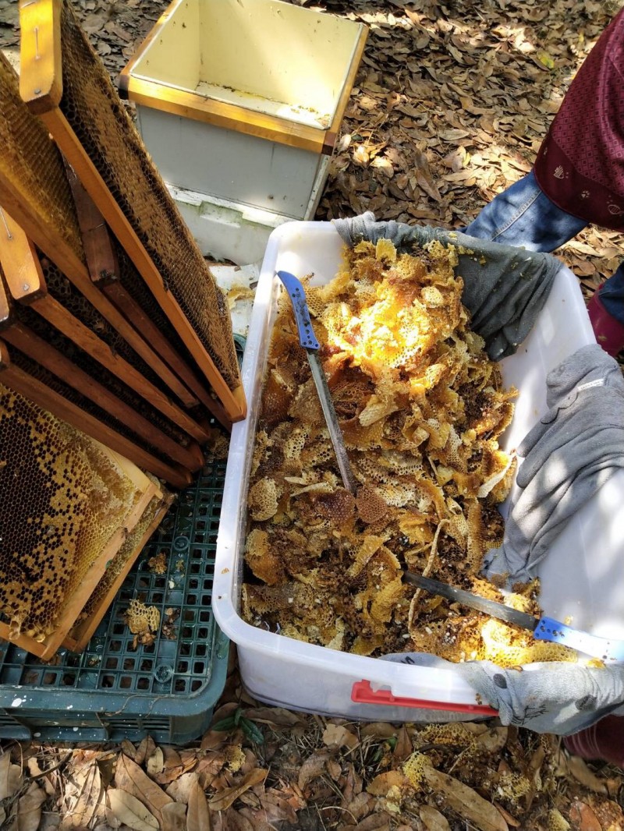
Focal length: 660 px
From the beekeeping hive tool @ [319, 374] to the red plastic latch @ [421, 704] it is 16.7 in.
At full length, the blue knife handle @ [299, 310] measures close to 4.6 in.
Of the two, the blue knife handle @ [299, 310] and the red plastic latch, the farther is the blue knife handle.
